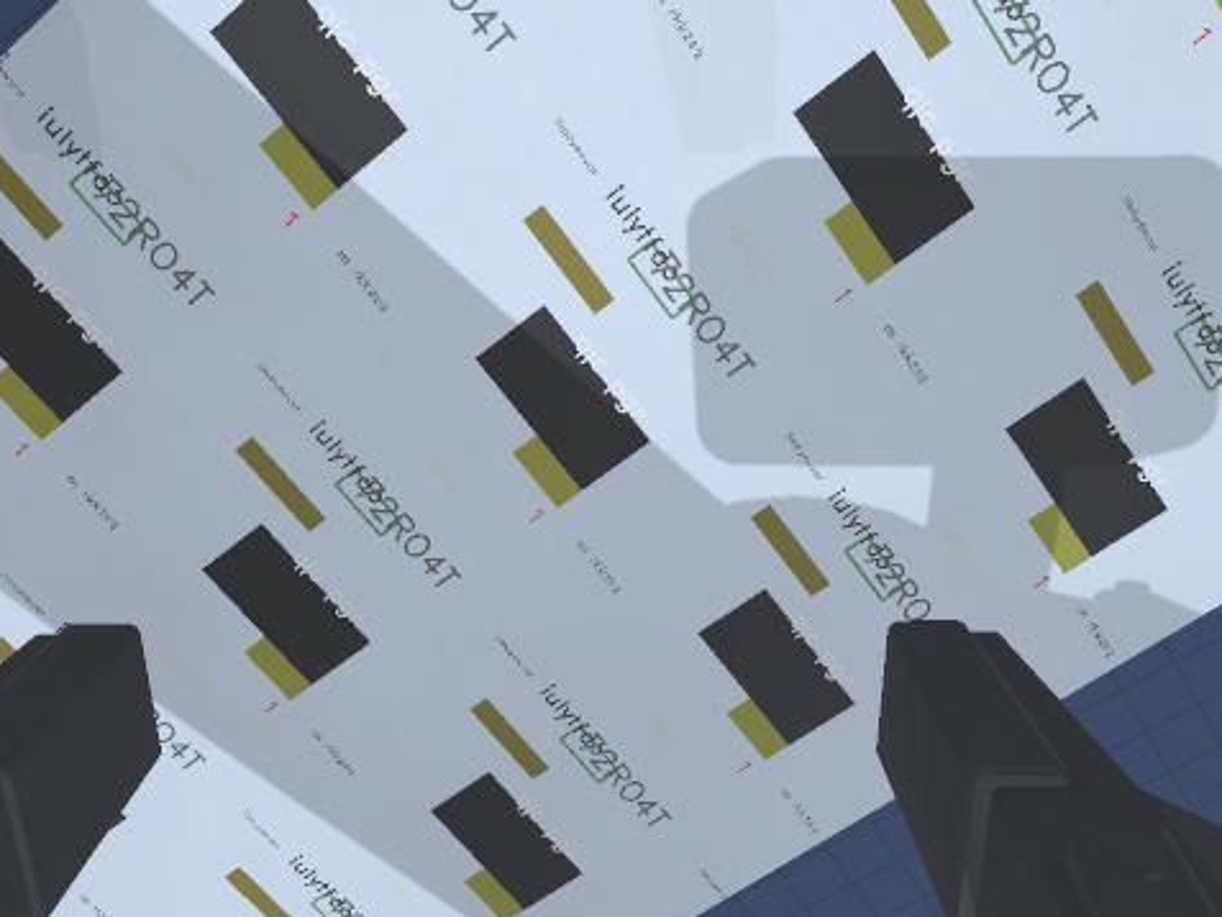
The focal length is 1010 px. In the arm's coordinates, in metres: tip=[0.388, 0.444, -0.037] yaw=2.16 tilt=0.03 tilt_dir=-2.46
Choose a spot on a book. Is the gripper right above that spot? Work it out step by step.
Book: pixel (567, 411)
Spot straight below the gripper: (544, 514)
Offset right in the image ≈ 0.004 m
Offset up in the image ≈ 0.017 m
Image right, in the arm's axes = (cos(yaw), sin(yaw)) = (cos(2.16), sin(2.16)) = (-0.556, 0.831)
Image up, in the arm's axes = (-sin(yaw), cos(yaw)) = (-0.831, -0.556)
Move = offset right × image right + offset up × image up = 0.004 × (-0.556, 0.831) + 0.017 × (-0.831, -0.556) = (-0.016, -0.006) m
Goal = tip + move = (0.388, 0.444) + (-0.016, -0.006) = (0.372, 0.438) m
Distance to move = √((-0.016)² + (-0.006)²) = 0.017 m
Lined up (within 0.02 m)? 0.017 < 0.02, so yes
